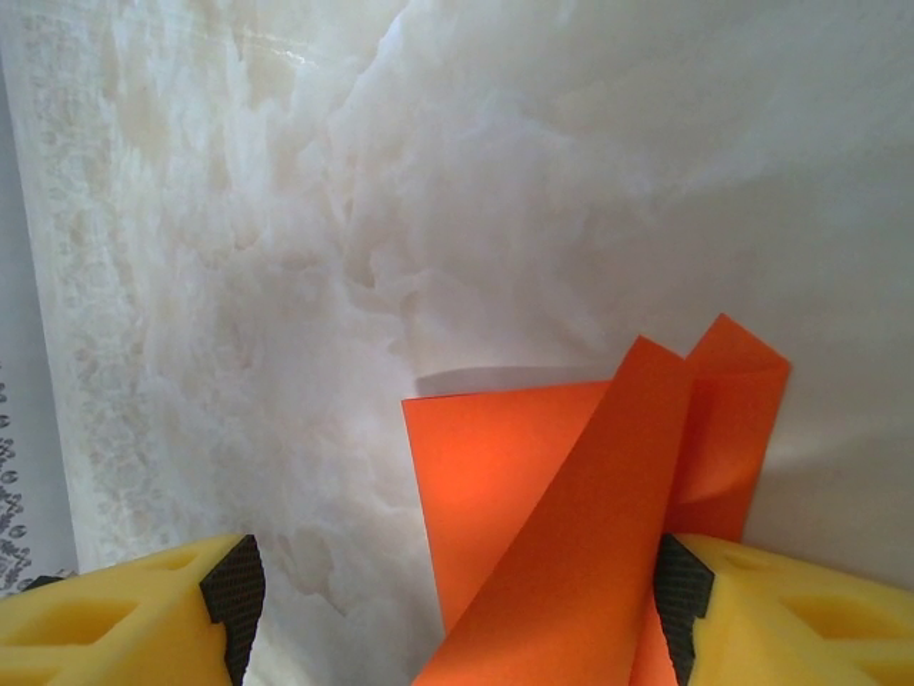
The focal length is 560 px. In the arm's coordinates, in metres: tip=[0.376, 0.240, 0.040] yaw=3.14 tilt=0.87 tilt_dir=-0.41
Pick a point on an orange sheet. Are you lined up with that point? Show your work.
Orange sheet: at (490, 450)
Spot straight below the gripper: (502, 541)
Offset right in the image: about -0.018 m
Offset up in the image: about 0.009 m
Image right, in the arm's axes = (cos(yaw), sin(yaw)) = (cos(3.14), sin(3.14)) = (-1.000, 0.002)
Image up, in the arm's axes = (-sin(yaw), cos(yaw)) = (-0.002, -1.000)
Move = offset right * image right + offset up * image up = -0.018 * (-1.000, 0.002) + 0.009 * (-0.002, -1.000) = (0.018, -0.009) m
Goal = tip + move = (0.376, 0.240) + (0.018, -0.009) = (0.394, 0.231) m
Length of the move = sqrt(0.018^2 + (-0.009)^2) = 0.02012 m
Lined up (within 0.02 m)? 0.02012 >= 0.02, so no
